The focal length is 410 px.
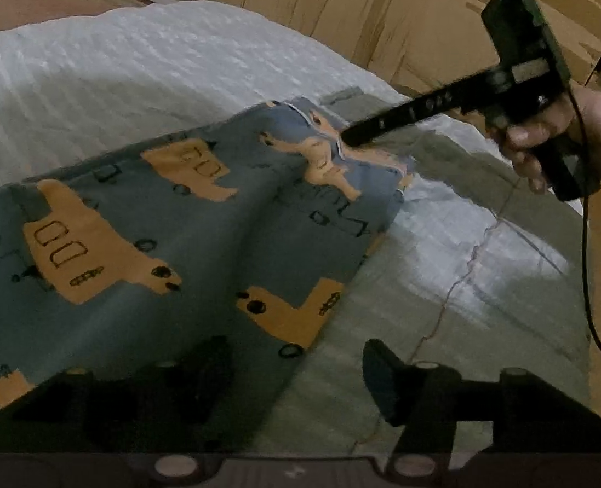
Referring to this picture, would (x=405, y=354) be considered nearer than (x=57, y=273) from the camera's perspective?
No

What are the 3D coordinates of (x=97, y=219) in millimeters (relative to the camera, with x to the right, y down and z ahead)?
(-100, -13, 185)

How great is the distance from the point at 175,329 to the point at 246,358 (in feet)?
0.103

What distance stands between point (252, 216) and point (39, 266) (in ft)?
0.375

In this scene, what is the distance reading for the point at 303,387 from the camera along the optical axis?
16.1 cm

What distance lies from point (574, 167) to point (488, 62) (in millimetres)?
409

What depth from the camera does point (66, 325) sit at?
14.1 centimetres

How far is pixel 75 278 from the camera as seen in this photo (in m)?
0.157

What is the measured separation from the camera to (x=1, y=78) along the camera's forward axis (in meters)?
0.238

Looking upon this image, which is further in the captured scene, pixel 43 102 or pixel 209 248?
pixel 43 102

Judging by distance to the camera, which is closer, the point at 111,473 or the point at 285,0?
the point at 111,473

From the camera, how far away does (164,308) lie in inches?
6.37

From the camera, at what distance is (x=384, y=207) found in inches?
11.18

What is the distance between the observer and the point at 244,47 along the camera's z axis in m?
0.442

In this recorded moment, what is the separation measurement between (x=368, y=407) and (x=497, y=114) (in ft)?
0.788

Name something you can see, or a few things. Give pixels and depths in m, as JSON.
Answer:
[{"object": "pants", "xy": [161, 254], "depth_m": 0.182}]

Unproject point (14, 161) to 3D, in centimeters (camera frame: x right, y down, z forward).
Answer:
(-16.8, -5.0, 19.5)

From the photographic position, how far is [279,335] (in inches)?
6.90
